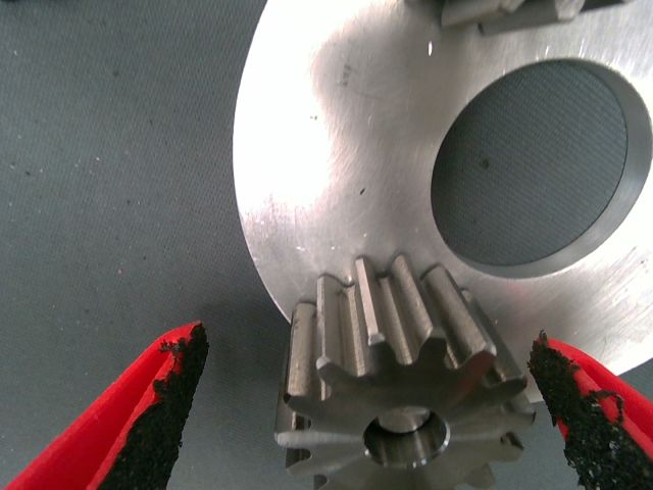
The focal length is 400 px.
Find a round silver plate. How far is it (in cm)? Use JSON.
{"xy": [357, 87], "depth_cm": 8.0}
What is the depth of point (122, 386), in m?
0.071
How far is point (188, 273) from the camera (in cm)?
10.2
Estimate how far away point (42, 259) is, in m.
0.099
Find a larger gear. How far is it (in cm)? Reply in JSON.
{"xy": [402, 397], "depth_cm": 7.2}
